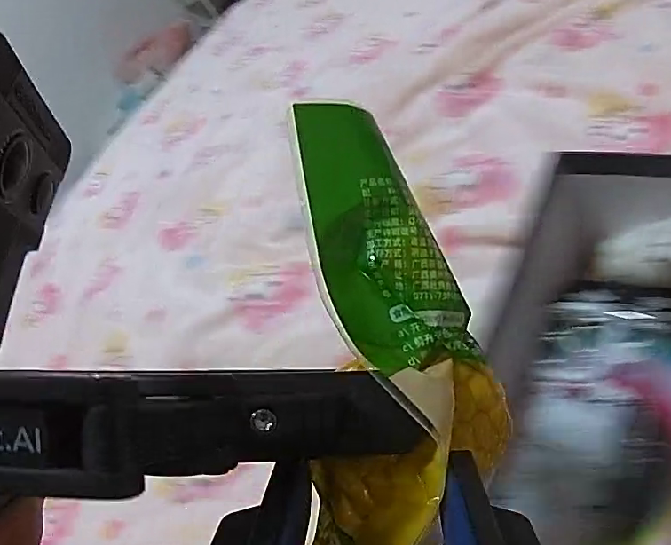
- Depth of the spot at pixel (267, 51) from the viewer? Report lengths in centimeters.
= 96.5
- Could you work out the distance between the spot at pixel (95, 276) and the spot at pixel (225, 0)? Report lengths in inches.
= 84.5
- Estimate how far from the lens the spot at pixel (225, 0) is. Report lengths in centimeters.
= 239.2
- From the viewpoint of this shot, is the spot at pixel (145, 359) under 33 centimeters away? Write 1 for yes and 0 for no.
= 0
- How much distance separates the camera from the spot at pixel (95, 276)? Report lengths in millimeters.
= 713
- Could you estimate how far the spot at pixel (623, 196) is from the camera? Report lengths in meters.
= 0.292
